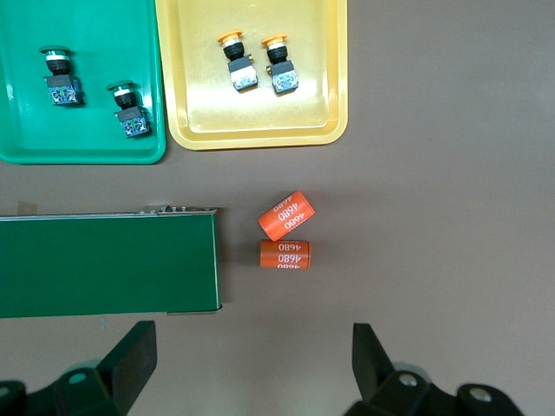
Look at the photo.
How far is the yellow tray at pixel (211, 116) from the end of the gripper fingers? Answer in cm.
Roughly 41.8 cm.

